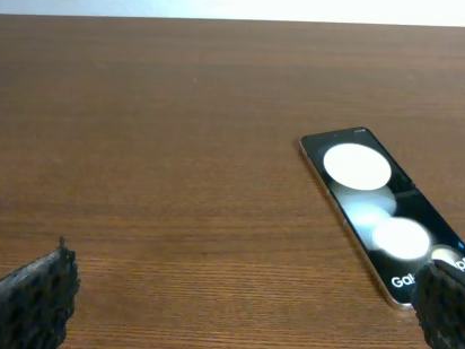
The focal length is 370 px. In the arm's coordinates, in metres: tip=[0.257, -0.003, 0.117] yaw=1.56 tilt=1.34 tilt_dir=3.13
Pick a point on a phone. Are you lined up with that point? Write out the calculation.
Phone: at (404, 235)
Going straight down, the gripper lands: below the image
Offset right in the image ≈ 0.110 m
Offset up in the image ≈ 0.109 m
Image right, in the arm's axes = (cos(yaw), sin(yaw)) = (cos(1.56), sin(1.56)) = (0.011, 1.000)
Image up, in the arm's axes = (-sin(yaw), cos(yaw)) = (-1.000, 0.011)
Move = offset right · image right + offset up · image up = 0.110 · (0.011, 1.000) + 0.109 · (-1.000, 0.011) = (-0.108, 0.111) m
New position = tip + move = (0.257, -0.003) + (-0.108, 0.111) = (0.149, 0.108) m
Distance to move = √((-0.108)² + 0.111²) = 0.155 m
Lined up (within 0.02 m)? 0.155 ≥ 0.02, so no
